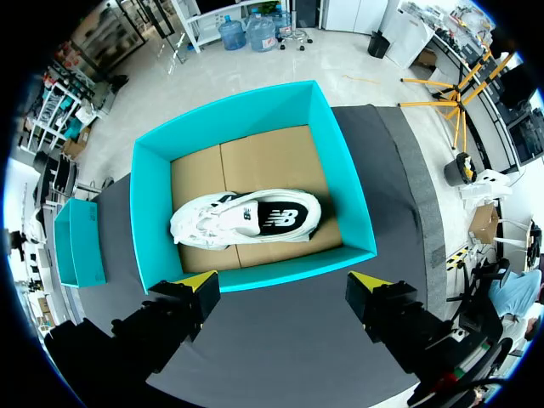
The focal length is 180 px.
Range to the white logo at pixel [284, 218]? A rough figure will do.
around 0.31 m
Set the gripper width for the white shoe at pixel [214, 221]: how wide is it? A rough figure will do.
around 0.08 m
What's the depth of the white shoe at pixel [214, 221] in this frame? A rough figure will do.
around 0.27 m
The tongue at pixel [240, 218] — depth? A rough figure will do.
around 0.26 m
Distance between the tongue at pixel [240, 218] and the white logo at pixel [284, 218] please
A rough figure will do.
around 0.08 m
